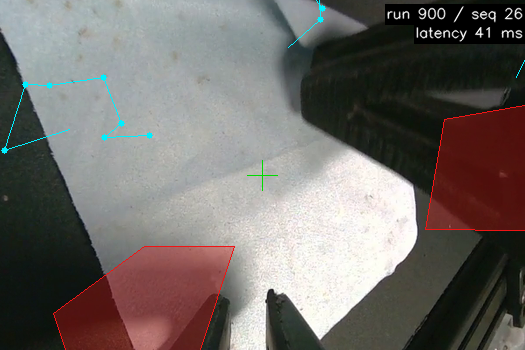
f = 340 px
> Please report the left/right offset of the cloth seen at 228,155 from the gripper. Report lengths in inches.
0.2 to the left
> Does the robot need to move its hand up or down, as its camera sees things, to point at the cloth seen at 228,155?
up
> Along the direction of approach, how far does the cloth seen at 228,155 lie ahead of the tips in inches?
0.8
